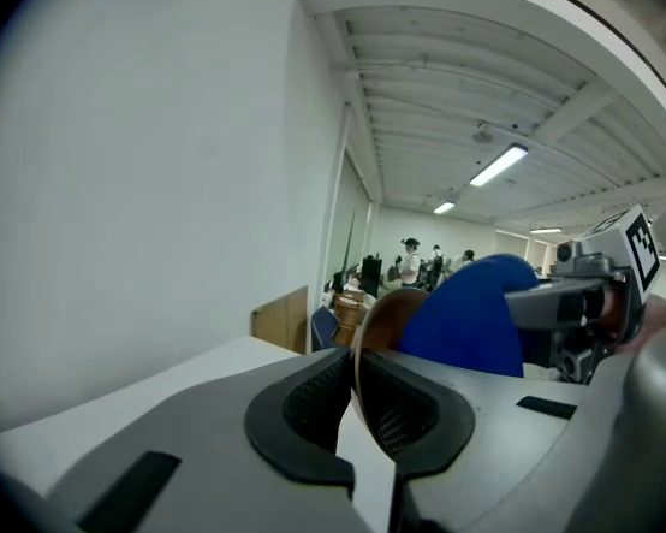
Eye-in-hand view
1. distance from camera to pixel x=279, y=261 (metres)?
1.028 metres.
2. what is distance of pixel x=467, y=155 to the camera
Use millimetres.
1939 millimetres.
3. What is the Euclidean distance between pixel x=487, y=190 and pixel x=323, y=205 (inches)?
139.3 inches.
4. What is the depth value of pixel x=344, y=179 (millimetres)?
2485 millimetres.
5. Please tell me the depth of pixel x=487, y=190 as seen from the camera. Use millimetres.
2739 millimetres.
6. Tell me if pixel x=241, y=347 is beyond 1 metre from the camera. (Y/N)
N.
